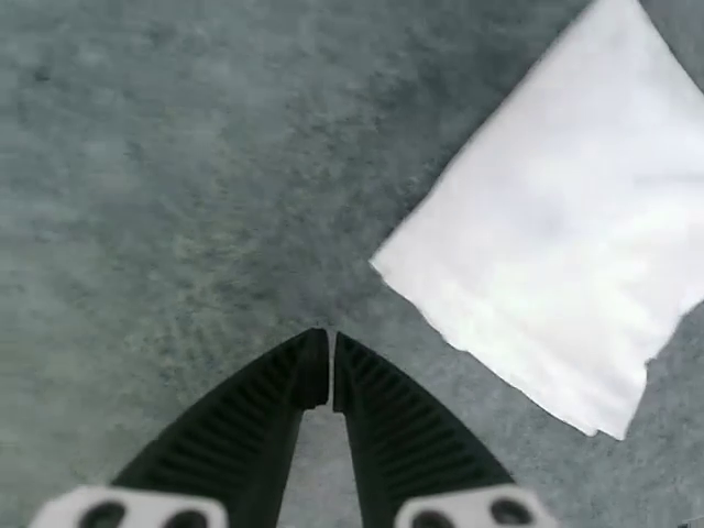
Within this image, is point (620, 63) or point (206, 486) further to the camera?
point (620, 63)

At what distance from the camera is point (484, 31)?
0.24 m

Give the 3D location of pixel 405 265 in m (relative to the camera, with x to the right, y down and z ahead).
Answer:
(0.022, 0.001, 0.254)

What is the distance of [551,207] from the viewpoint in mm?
258

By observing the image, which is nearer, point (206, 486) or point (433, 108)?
point (206, 486)

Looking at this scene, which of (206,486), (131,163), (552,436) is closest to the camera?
(206,486)

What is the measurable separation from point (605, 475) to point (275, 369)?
0.890 ft

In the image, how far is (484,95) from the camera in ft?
0.80

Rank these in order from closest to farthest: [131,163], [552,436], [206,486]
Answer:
[206,486], [131,163], [552,436]

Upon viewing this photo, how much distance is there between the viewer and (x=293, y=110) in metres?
0.23

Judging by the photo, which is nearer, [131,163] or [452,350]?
[131,163]

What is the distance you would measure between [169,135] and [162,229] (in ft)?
0.14

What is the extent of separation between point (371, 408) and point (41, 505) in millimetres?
253

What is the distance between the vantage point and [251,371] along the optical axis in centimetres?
11.3

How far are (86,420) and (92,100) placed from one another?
0.16 metres

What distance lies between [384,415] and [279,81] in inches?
7.03

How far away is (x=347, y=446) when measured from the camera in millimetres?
276

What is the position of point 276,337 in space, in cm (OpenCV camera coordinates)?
(-4.5, 3.8, 25.8)

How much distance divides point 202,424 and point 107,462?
20.9 centimetres

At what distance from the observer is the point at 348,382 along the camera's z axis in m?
0.12

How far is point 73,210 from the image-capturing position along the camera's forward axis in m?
0.23

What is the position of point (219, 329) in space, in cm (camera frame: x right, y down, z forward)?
(-7.3, 3.3, 25.4)

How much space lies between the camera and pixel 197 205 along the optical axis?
0.785 feet
